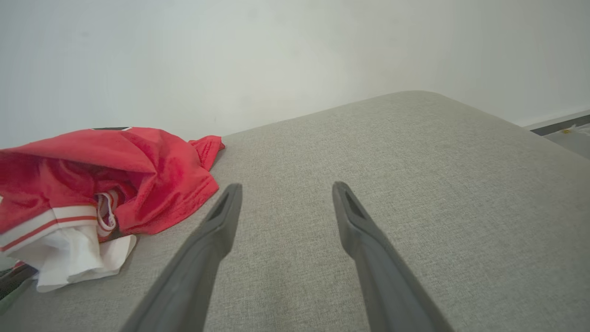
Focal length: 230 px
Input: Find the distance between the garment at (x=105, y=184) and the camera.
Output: About 220 millimeters.
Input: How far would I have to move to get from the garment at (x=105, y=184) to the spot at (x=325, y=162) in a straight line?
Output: 236 millimeters
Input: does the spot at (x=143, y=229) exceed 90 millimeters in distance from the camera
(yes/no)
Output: yes
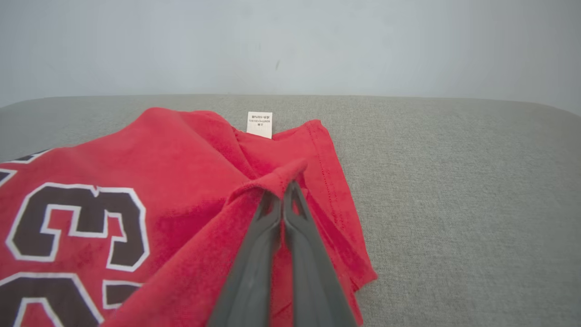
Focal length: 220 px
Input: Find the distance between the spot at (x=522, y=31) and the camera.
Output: About 346 millimeters.
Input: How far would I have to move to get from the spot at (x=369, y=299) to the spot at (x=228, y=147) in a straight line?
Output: 152 millimeters
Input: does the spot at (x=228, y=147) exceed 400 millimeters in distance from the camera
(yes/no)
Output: no
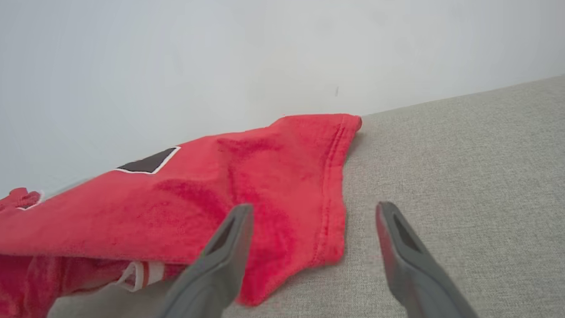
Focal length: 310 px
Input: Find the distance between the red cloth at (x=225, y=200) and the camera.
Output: About 216 millimeters.
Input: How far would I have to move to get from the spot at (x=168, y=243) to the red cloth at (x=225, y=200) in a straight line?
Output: 46 millimeters
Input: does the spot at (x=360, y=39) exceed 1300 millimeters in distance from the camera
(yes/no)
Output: no
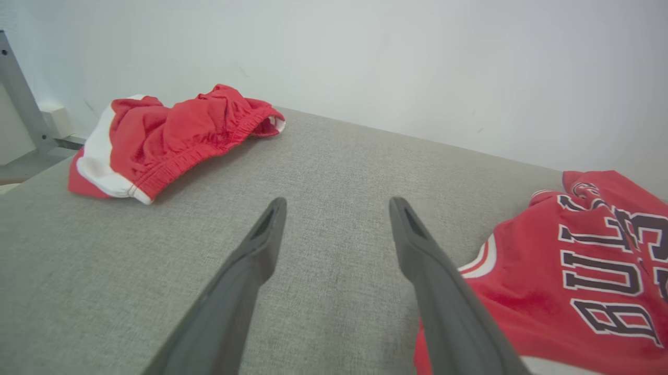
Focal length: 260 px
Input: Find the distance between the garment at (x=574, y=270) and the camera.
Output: About 180 millimeters.
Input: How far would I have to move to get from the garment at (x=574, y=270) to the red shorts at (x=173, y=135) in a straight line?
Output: 356 millimeters
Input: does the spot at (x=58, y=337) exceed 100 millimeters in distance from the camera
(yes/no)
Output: yes
